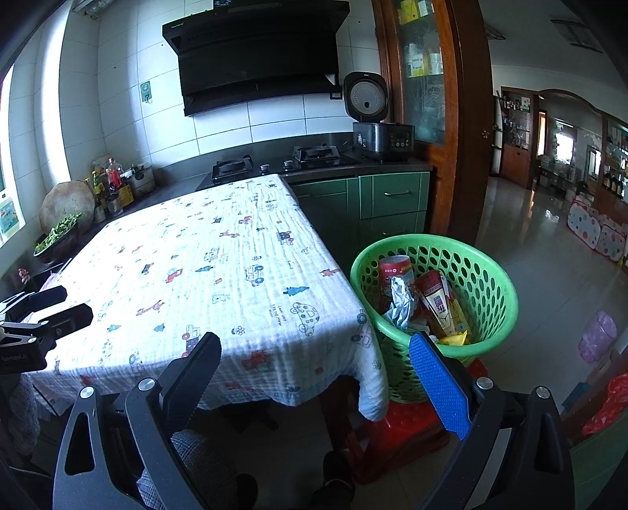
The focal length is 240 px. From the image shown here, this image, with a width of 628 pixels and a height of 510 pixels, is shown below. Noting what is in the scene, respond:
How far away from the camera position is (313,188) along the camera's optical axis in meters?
0.953

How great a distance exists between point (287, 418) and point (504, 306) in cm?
89.7

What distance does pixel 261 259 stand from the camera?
373mm

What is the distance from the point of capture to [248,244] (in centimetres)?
41.9

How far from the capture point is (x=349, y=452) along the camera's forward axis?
617 millimetres

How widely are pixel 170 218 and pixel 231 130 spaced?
861mm

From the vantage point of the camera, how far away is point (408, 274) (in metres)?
0.372

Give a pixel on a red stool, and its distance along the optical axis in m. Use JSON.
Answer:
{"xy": [397, 428], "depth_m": 0.357}

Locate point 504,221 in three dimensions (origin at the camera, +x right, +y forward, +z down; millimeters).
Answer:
(2174, 2081, -517)

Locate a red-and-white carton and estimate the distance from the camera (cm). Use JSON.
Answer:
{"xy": [438, 302], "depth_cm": 36.8}

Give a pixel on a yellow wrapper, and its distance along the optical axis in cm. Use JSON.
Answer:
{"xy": [457, 337], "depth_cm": 26.7}

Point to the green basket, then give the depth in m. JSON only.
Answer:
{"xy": [491, 283], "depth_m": 0.333}

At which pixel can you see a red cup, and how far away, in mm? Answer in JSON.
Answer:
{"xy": [395, 269], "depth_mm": 371}

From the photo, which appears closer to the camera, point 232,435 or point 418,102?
point 232,435

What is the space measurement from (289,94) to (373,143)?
570 millimetres

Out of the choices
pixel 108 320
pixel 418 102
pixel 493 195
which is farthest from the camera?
pixel 493 195

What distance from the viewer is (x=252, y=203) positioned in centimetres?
61.1

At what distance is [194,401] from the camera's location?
0.243 ft

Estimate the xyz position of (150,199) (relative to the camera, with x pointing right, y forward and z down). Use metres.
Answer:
(-0.795, 0.950, -0.328)

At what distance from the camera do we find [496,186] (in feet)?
10.424

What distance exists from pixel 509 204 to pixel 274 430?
12.220 ft

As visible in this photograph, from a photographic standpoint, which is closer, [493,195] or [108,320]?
[108,320]
